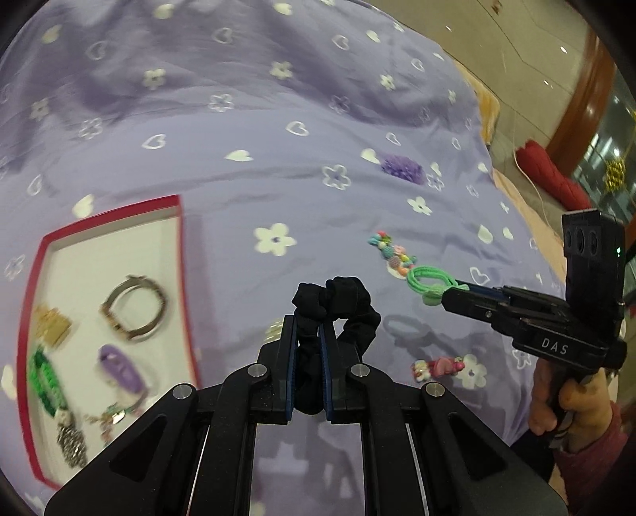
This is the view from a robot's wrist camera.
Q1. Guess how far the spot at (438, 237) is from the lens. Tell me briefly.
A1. The spot at (438, 237) is at a depth of 32.2 cm.

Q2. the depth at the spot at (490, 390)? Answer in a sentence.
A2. The range from the camera to the spot at (490, 390) is 17.5 cm.

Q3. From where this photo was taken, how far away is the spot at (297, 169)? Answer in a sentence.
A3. Along the camera's viewing axis, the spot at (297, 169) is 32.9 cm out.

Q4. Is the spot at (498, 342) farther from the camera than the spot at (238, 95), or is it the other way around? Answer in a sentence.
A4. When the spot at (498, 342) and the spot at (238, 95) are compared by camera distance, the farther is the spot at (238, 95).

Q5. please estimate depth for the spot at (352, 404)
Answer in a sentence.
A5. Along the camera's viewing axis, the spot at (352, 404) is 6.6 cm out.

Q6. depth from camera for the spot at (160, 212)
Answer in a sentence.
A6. The camera sees the spot at (160, 212) at a depth of 24.1 cm.

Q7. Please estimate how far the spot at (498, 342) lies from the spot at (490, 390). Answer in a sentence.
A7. A straight line from the spot at (498, 342) to the spot at (490, 390) would be 6.6 cm long.

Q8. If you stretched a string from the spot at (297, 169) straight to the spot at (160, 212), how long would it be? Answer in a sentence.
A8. Going straight from the spot at (297, 169) to the spot at (160, 212) covers 19.2 cm.

